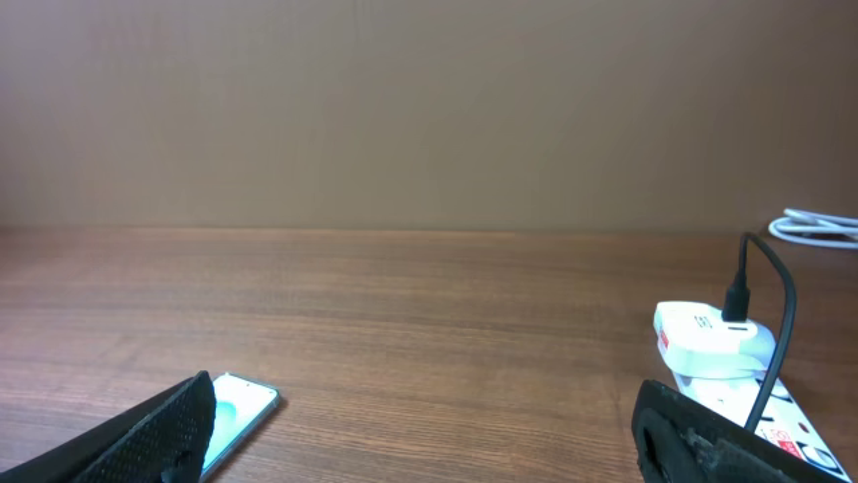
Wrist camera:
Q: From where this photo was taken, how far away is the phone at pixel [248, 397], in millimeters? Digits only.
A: 348
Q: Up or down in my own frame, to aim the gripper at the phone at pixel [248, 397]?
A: down
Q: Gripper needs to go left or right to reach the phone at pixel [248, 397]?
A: left
